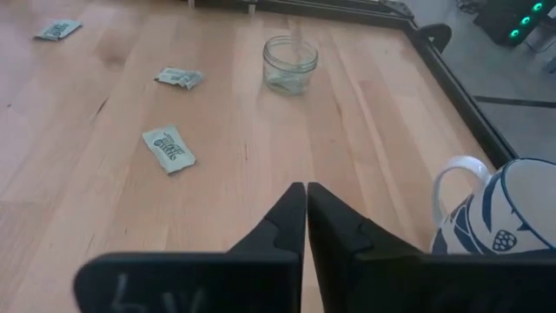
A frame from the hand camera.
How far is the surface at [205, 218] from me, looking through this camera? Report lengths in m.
approx. 0.254 m

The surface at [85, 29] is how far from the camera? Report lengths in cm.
approx. 40.7 cm

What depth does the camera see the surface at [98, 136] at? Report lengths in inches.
approx. 11.5 in

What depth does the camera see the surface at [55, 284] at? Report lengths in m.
approx. 0.204 m

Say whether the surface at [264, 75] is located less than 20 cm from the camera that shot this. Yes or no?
no

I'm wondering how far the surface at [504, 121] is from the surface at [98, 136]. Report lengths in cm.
approx. 253.5 cm

